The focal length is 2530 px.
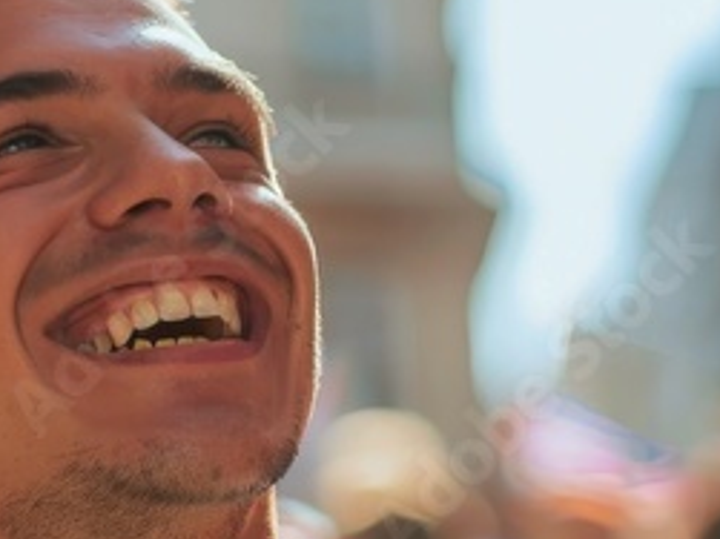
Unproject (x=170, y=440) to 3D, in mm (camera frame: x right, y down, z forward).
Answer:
(-189, 170, 2519)

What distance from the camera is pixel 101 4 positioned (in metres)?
2.87

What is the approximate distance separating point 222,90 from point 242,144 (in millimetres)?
69

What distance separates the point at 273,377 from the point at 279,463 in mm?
95

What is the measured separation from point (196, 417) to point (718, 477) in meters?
4.03

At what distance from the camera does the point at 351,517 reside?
279 inches

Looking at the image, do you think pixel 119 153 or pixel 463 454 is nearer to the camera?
pixel 119 153

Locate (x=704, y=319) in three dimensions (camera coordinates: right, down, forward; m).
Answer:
(9.55, 1.40, 70.23)

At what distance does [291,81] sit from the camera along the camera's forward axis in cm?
3112

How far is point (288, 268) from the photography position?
8.85ft

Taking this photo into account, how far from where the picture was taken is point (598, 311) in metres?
13.9

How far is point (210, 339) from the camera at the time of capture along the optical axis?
2662mm

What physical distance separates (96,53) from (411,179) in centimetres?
2941

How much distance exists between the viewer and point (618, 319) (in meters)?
13.3

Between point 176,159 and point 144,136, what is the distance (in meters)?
0.08

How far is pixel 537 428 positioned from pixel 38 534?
6539 millimetres

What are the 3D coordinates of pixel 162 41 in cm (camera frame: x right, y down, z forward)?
(-22, -25, 283)

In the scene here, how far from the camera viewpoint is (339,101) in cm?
3158

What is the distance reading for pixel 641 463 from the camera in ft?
31.6
